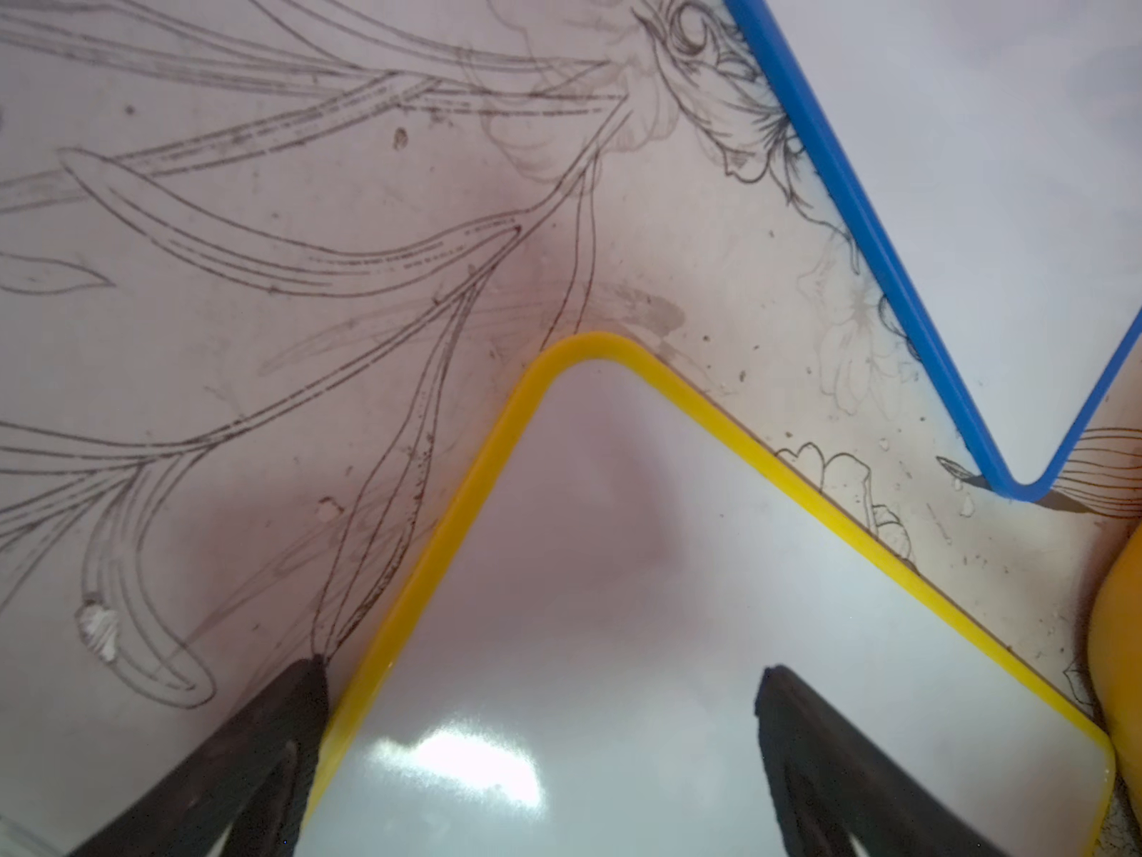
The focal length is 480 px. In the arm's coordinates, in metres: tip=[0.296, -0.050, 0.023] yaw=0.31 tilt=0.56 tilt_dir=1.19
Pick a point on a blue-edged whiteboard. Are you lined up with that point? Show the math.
Blue-edged whiteboard: pixel (1026, 141)
Where the gripper would land: (522, 655)
Offset right in the image ≈ 0.176 m
Offset up in the image ≈ 0.133 m
Image right, in the arm's axes = (cos(yaw), sin(yaw)) = (cos(0.31), sin(0.31)) = (0.952, 0.305)
Image up, in the arm's axes = (-sin(yaw), cos(yaw)) = (-0.305, 0.952)
Move = offset right * image right + offset up * image up = 0.176 * (0.952, 0.305) + 0.133 * (-0.305, 0.952) = (0.127, 0.180) m
Target = tip + move = (0.296, -0.050) + (0.127, 0.180) = (0.423, 0.130) m
Distance to move = sqrt(0.127^2 + 0.180^2) = 0.220 m
Lined up (within 0.02 m)? 0.220 >= 0.02, so no
